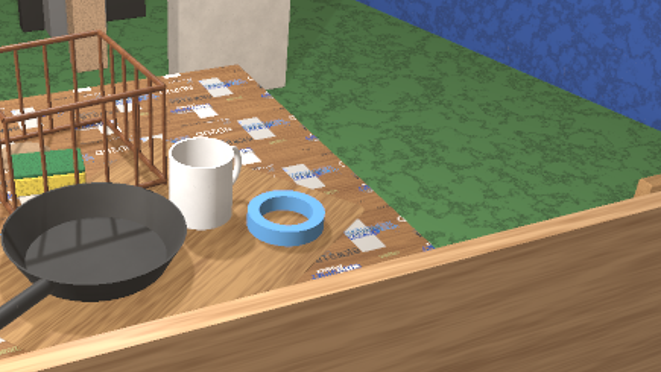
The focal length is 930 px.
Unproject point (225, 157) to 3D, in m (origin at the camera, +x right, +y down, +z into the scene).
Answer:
(-0.148, -0.041, 1.312)

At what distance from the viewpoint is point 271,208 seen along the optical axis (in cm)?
134.2

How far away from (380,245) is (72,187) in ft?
1.432

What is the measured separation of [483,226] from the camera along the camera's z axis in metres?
2.876

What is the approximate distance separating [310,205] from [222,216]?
4.96 inches

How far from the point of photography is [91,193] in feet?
4.217

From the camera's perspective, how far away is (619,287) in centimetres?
85.6

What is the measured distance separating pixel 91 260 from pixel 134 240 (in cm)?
7.1

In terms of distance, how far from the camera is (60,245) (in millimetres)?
1222

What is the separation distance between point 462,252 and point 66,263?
0.636m

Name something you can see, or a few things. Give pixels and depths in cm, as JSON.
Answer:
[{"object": "mug", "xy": [202, 186], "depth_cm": 125.3}, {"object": "sponge", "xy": [56, 170], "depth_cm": 132.5}]

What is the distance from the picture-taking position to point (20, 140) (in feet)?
4.790

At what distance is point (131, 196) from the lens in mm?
1287

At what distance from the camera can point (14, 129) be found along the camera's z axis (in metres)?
1.495

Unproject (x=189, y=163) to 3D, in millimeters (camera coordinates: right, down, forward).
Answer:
(-203, -33, 1326)
